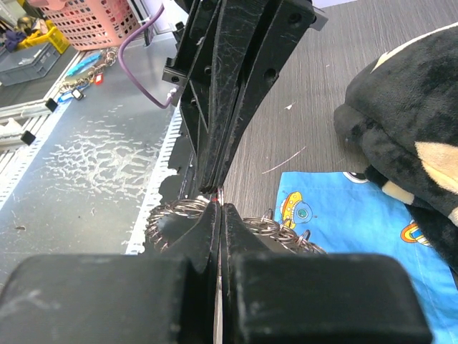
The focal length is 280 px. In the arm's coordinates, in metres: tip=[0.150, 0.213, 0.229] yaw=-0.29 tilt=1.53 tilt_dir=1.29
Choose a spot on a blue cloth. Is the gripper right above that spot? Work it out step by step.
Blue cloth: at (347, 213)
Going straight down, the gripper lands at: (271, 305)
Offset right in the image ≈ 0.107 m
Offset up in the image ≈ 0.100 m
Image right, in the arm's axes = (cos(yaw), sin(yaw)) = (cos(-0.29), sin(-0.29)) = (0.958, -0.286)
Image up, in the arm's axes = (-sin(yaw), cos(yaw)) = (0.286, 0.958)
Move = offset right · image right + offset up · image up = 0.107 · (0.958, -0.286) + 0.100 · (0.286, 0.958) = (0.131, 0.065) m
Target = tip + move = (0.150, 0.213) + (0.131, 0.065) = (0.281, 0.278) m
Distance to move = √(0.131² + 0.065²) = 0.146 m
Lined up (within 0.02 m)? 0.146 ≥ 0.02, so no
